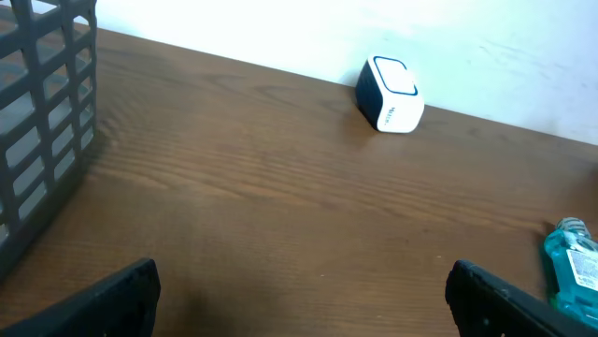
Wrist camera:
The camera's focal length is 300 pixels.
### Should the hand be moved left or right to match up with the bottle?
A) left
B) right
B

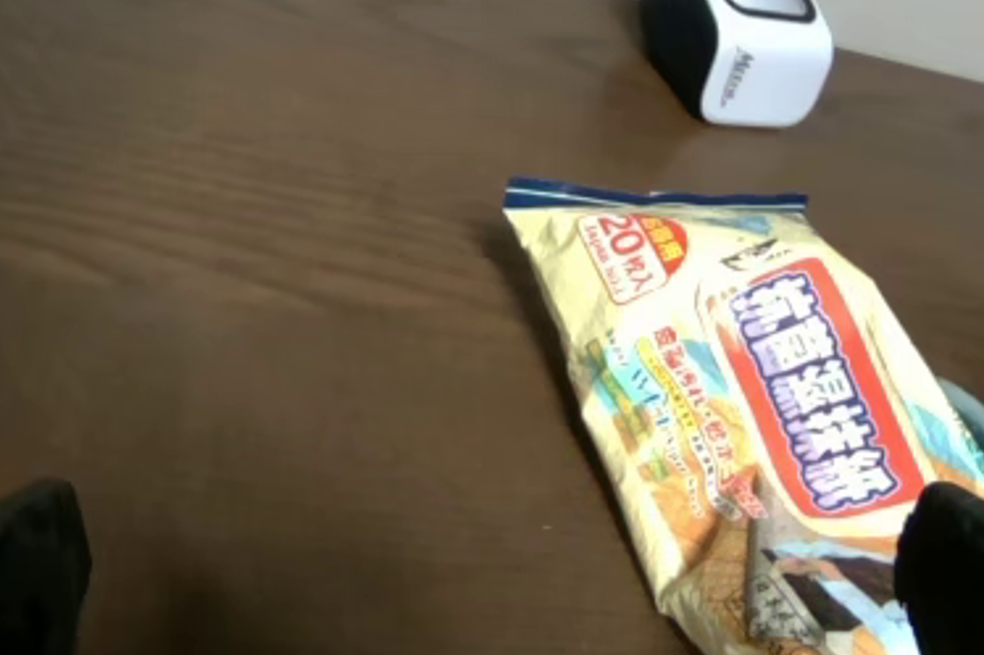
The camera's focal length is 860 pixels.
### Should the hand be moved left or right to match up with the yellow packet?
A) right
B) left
A

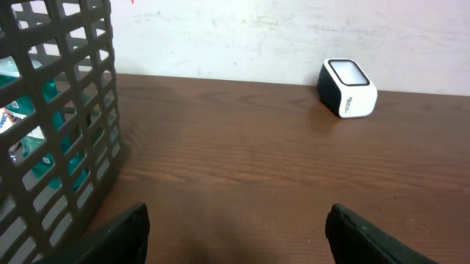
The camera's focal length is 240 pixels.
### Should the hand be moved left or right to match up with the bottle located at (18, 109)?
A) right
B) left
B

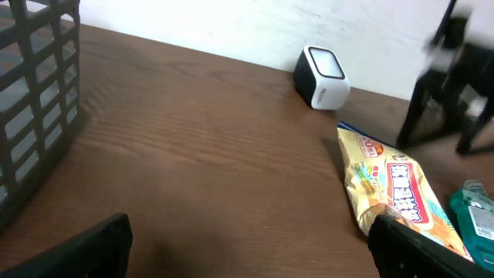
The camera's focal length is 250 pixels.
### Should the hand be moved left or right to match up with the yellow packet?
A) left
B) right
B

